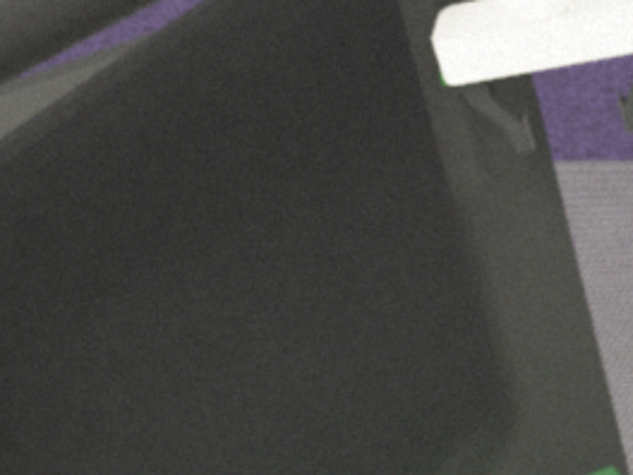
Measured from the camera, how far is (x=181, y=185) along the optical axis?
4.257 ft

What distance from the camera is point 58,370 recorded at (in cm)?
124.0

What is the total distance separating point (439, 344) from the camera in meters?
1.494

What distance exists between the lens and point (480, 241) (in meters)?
1.541

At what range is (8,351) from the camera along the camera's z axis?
3.975 ft

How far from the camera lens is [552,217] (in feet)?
5.080

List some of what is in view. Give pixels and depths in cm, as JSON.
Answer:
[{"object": "monitor", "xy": [118, 449], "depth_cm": 127.9}]
